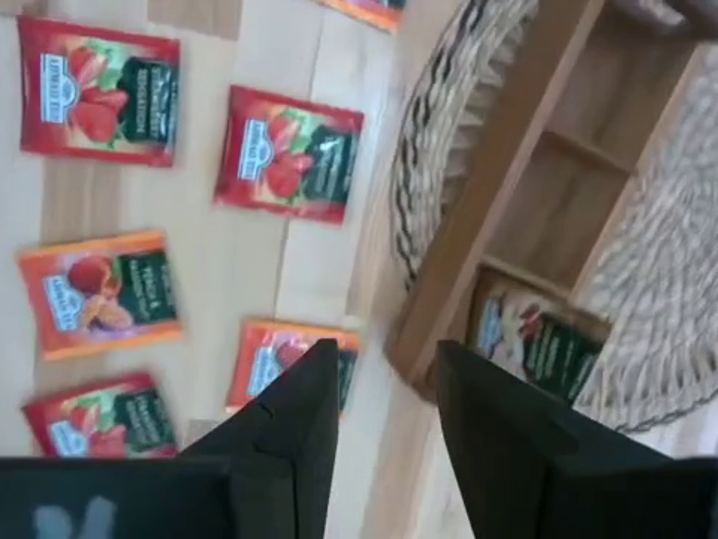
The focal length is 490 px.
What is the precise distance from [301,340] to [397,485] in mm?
139

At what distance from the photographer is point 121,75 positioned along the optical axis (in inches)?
9.62

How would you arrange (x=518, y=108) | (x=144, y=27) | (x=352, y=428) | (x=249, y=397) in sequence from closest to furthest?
(x=144, y=27) < (x=518, y=108) < (x=249, y=397) < (x=352, y=428)

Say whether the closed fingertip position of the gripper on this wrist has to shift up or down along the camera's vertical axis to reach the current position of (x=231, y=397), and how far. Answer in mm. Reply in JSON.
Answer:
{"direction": "down", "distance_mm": 61}

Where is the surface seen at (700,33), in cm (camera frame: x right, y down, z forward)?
(17.7, -12.2, 25.8)

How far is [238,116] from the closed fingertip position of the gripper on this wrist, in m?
0.20

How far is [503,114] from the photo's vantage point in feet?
0.93

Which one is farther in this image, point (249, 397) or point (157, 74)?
point (249, 397)

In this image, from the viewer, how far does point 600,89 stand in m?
0.30

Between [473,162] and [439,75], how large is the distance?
0.05 metres

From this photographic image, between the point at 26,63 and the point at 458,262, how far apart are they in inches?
9.56

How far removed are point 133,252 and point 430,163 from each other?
0.18 metres

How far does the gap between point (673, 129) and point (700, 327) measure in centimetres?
15.6

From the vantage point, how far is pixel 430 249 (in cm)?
30.4

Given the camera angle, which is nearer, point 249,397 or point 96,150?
point 96,150

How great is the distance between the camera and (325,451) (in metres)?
0.08

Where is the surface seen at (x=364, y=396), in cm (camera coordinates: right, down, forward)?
(0.3, 8.6, 32.8)

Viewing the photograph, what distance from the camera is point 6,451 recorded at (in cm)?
27.6

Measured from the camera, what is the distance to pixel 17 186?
0.24 meters

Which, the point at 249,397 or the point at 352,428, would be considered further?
the point at 352,428

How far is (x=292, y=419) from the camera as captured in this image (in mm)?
68

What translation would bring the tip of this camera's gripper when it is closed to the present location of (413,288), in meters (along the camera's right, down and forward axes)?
(0.027, -0.007, 0.198)

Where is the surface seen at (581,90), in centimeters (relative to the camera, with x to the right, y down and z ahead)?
(13.6, -11.0, 30.3)

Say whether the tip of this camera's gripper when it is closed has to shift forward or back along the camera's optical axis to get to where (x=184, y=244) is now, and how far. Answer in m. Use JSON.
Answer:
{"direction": "forward", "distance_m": 0.164}

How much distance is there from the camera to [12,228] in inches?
9.79

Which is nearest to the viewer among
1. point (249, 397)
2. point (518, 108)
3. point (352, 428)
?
point (518, 108)

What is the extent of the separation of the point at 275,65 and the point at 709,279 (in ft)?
1.14
